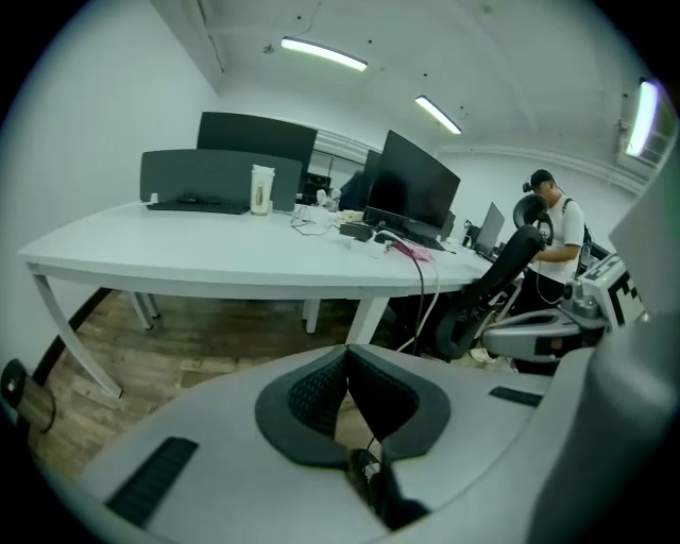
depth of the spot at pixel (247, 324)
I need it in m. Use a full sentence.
In this image, the depth of the spot at pixel (247, 324) is roughly 0.958 m.
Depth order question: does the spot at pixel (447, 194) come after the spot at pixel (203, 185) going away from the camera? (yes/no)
Yes.
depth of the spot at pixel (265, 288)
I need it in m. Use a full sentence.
The camera's distance to the spot at pixel (265, 288) comes out to 0.259 m.
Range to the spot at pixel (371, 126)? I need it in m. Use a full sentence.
The camera's distance to the spot at pixel (371, 126) comes out to 2.762 m.
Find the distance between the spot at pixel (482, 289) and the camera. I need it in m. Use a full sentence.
Seen from the camera, the spot at pixel (482, 289) lies at a depth of 0.470 m.
